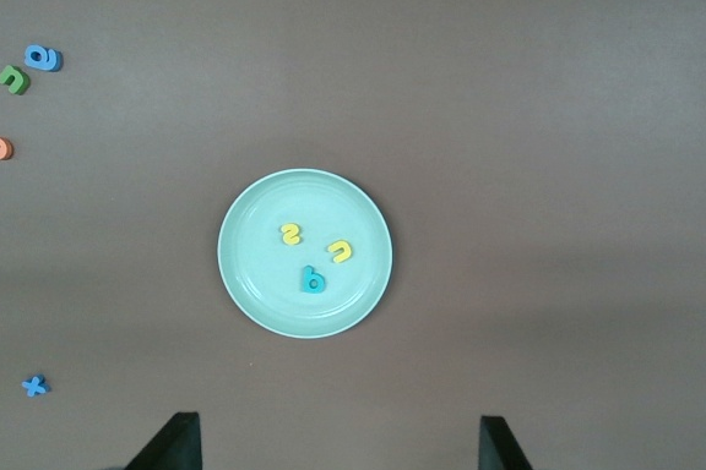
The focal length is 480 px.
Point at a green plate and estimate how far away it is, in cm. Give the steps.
Pixel: (259, 291)
Edges: (217, 253), (392, 253)
Size in the image = 392 − 217 = 175 px
Actual size ≈ 20.0 cm
Distance = focal length × actual size / size in the image = 480 × 20.0 / 175 = 54.9 cm
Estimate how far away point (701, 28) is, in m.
0.509
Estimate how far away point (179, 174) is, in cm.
54.7
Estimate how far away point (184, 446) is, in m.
0.137
